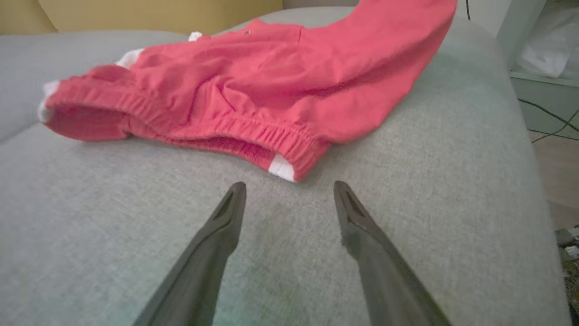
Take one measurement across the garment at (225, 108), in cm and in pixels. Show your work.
True span ≈ 27.6 cm
Endpoints: (68, 137), (420, 74)
Span in pixels = sqrt((420 - 68)^2 + (137 - 74)^2) = 358 px
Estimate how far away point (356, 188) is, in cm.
12.7
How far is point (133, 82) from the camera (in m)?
0.153
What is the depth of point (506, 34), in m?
0.637
